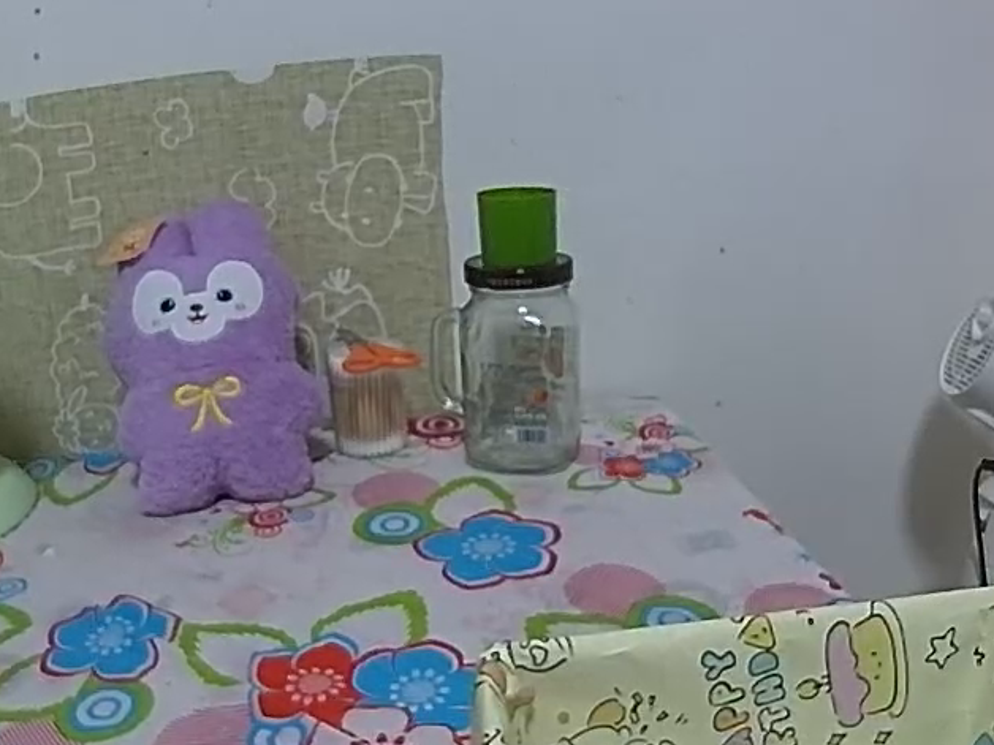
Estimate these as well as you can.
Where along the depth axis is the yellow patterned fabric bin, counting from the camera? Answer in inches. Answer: 11.9
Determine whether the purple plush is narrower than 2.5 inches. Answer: no
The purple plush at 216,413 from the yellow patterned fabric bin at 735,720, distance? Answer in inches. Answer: 16.3
